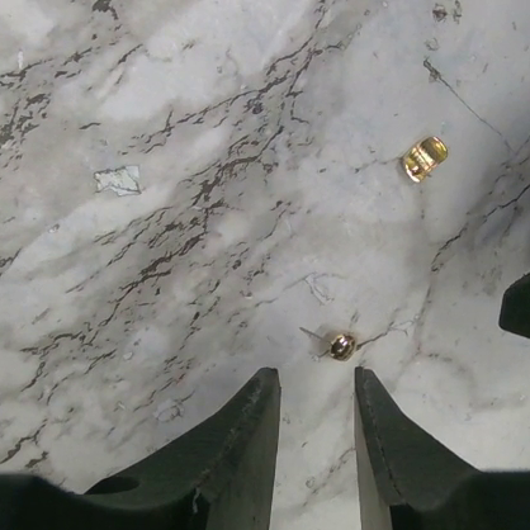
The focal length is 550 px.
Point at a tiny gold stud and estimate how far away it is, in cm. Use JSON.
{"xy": [429, 152], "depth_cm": 17.3}
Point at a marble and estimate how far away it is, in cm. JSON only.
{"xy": [43, 316], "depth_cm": 14.9}
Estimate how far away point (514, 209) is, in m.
0.19
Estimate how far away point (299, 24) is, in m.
0.15
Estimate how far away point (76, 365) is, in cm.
15.5
